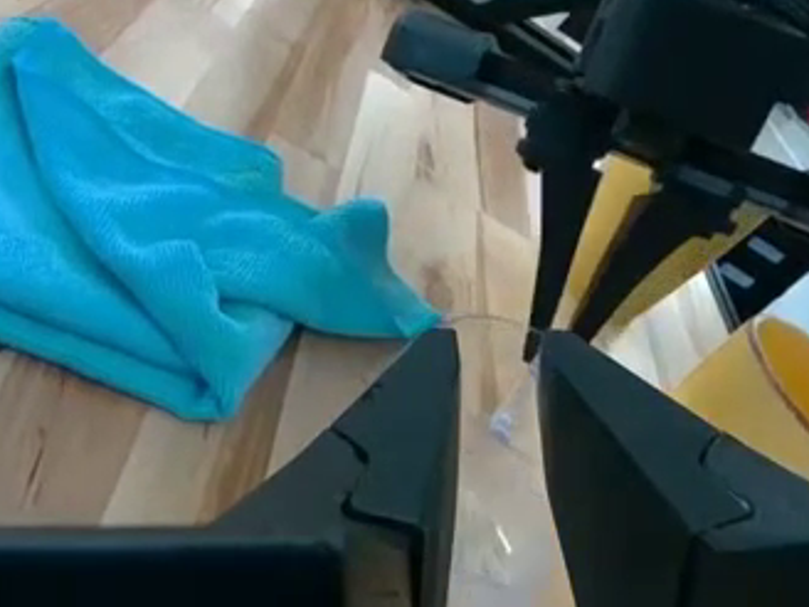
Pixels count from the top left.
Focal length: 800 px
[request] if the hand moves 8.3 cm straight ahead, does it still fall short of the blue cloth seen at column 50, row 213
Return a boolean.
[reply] true
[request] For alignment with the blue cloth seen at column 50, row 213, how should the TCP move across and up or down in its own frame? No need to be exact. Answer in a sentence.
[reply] The gripper should go 14 cm to the left and 3 cm down.
